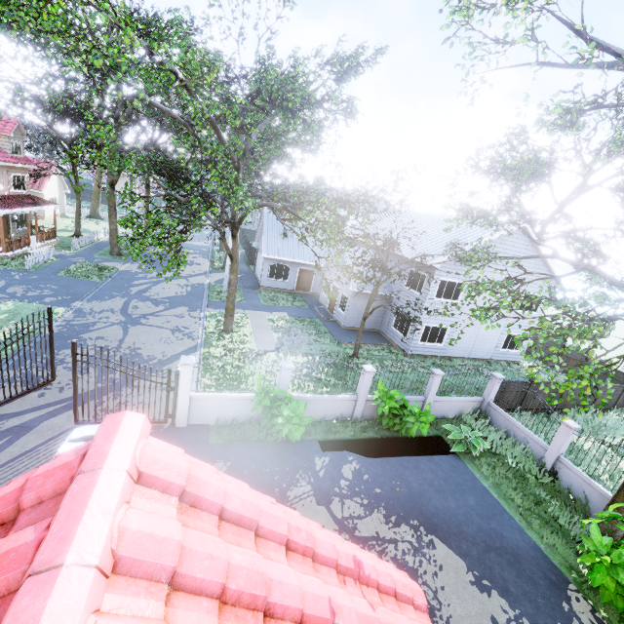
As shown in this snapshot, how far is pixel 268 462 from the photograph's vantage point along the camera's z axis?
32.7 ft

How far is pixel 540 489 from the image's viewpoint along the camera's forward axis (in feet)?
35.3

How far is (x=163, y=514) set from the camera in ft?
6.83

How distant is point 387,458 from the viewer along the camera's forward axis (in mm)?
11258

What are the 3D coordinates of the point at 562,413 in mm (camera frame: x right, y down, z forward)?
(13464, 5485, 16797)

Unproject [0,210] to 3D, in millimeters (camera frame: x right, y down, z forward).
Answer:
(-20421, -6679, 20453)

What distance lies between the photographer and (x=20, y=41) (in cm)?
861

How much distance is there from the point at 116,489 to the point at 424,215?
28179 millimetres

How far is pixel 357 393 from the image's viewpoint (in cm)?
1246

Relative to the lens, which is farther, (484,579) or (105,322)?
(105,322)

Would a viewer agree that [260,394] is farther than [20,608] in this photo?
Yes

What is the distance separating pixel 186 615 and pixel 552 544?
11988mm

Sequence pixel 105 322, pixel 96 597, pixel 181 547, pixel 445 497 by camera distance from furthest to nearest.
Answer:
pixel 105 322
pixel 445 497
pixel 181 547
pixel 96 597

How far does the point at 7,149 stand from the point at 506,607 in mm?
37317

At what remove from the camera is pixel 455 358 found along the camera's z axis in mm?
21312

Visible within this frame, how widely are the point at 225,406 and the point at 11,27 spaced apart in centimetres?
1204

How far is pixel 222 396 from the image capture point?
35.3 ft

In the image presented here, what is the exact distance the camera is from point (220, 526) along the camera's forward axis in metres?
2.40

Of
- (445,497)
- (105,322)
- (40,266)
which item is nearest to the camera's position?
(445,497)

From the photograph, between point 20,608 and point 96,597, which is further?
point 96,597

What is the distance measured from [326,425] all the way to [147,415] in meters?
6.44

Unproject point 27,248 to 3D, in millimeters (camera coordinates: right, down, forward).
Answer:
(-21919, -4925, 24062)

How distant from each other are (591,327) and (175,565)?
29.7 ft
